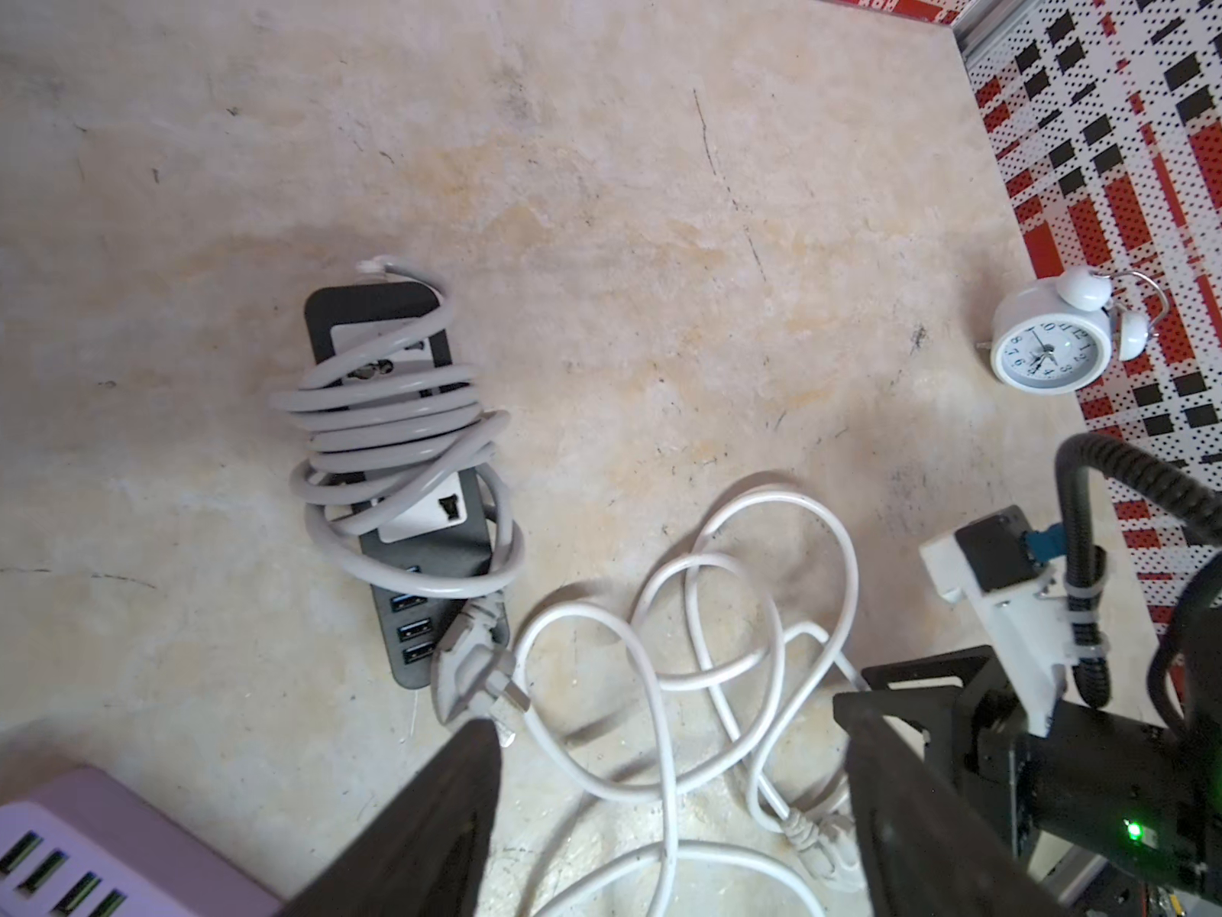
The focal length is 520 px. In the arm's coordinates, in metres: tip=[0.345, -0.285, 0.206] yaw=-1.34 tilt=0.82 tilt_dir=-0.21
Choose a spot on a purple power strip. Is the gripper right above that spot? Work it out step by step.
Purple power strip: pixel (81, 850)
Going straight down, the gripper lands at: (515, 651)
Gap right in the picture ~ -0.143 m
Gap up in the picture ~ -0.052 m
Picture right, in the arm's axes = (cos(yaw), sin(yaw)) = (cos(-1.34), sin(-1.34)) = (0.229, -0.973)
Picture up, in the arm's axes = (-sin(yaw), cos(yaw)) = (0.973, 0.229)
Move = gap right * picture right + gap up * picture up = -0.143 * (0.229, -0.973) + (-0.052) * (0.973, 0.229) = (-0.083, 0.127) m
New position = tip + move = (0.345, -0.285) + (-0.083, 0.127) = (0.262, -0.158) m
Distance to move = sqrt((-0.083)**2 + 0.127**2) = 0.152 m
Lined up (within 0.02 m)? 0.152 >= 0.02, so no
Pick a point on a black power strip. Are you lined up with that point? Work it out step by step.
Black power strip: pixel (405, 628)
Going straight down, the gripper lands at: (515, 651)
Gap right in the picture ~ -0.051 m
Gap up in the picture ~ 0.013 m
Picture right, in the arm's axes = (cos(yaw), sin(yaw)) = (cos(-1.34), sin(-1.34)) = (0.229, -0.973)
Picture up, in the arm's axes = (-sin(yaw), cos(yaw)) = (0.973, 0.229)
Move = gap right * picture right + gap up * picture up = -0.051 * (0.229, -0.973) + 0.013 * (0.973, 0.229) = (0.001, 0.053) m
New position = tip + move = (0.345, -0.285) + (0.001, 0.053) = (0.346, -0.232) m
Distance to move = sqrt(0.001**2 + 0.053**2) = 0.053 m
Lined up (within 0.02 m)? 0.053 >= 0.02, so no
